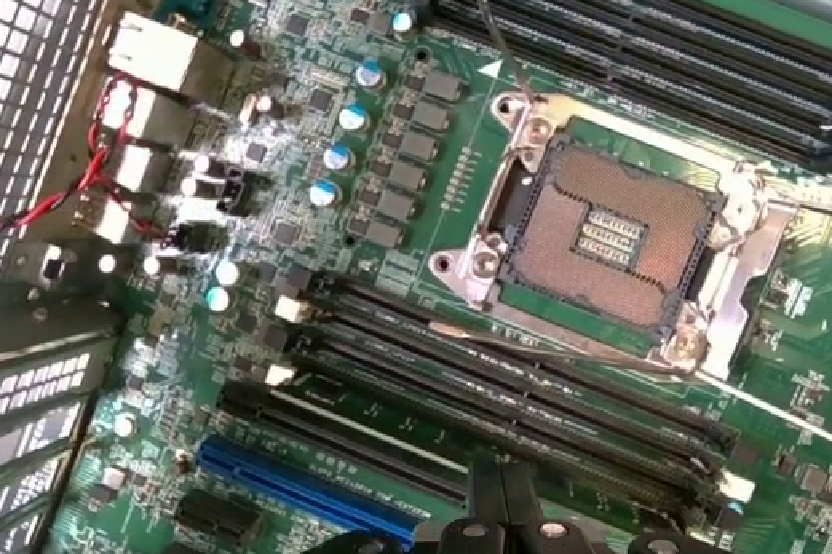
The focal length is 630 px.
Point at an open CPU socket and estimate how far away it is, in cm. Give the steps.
Pixel: (614, 232)
Endpoints: (491, 189), (742, 290)
Size in the image = sqrt((742 - 491)^2 + (290 - 189)^2) = 271 px
Actual size: about 8.5 cm
Depth = focal length * actual size / size in the image = 630 * 8.5 / 271 = 19.8 cm
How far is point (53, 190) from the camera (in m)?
0.185
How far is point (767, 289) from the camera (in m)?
0.204
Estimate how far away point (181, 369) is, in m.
0.216
